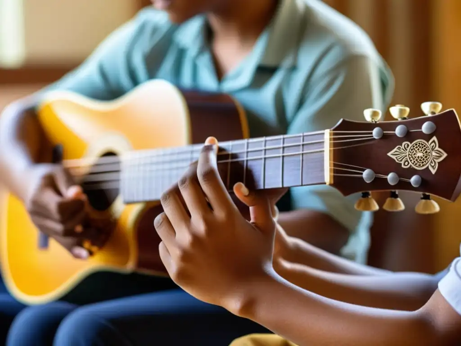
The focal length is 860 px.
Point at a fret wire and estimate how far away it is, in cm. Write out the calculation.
Location: (301, 158)
Edges: (301, 184), (302, 136)
Size in pixels = sqrt((302 - 301)^2 + (184 - 136)^2) = 48 px
Actual size ≈ 4.8 cm
Depth = focal length * actual size / size in pixels = 860 * 4.8 / 48 = 86.0 cm
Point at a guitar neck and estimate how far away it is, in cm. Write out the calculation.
Location: (232, 165)
Edges: (119, 178), (330, 156)
Size in pixels = sqrt((330 - 119)^2 + (178 - 156)^2) = 212 px
Actual size ≈ 22.0 cm
Depth = focal length * actual size / size in pixels = 860 * 22.0 / 212 = 89.2 cm
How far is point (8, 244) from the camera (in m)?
1.250
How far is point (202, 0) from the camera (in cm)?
114.2
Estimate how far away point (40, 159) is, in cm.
127.0
